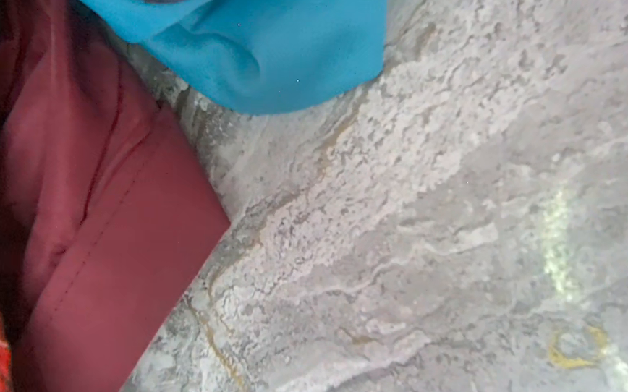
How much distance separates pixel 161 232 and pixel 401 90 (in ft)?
0.285

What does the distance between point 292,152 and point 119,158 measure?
0.057m

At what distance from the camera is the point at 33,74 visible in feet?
0.507

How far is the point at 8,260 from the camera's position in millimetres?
153

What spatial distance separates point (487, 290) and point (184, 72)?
0.380 feet

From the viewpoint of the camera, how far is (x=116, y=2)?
138 millimetres

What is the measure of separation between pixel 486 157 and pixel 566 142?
2.0 cm

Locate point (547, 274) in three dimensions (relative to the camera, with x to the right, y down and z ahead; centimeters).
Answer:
(6.3, 2.0, 14.6)

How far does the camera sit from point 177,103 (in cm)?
17.3

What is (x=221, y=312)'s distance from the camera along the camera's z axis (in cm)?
16.6

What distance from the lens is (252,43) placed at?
0.137m

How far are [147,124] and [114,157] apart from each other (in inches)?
0.59

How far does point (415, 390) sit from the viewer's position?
0.497ft

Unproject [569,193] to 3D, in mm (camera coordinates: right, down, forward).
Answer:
(69, -1, 146)

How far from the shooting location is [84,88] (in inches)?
5.67

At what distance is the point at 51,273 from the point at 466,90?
14.1 cm

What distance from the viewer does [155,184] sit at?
0.152 m

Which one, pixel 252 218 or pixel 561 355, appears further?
pixel 252 218

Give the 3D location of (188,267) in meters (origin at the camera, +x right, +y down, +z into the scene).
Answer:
(-0.042, 0.022, 0.156)
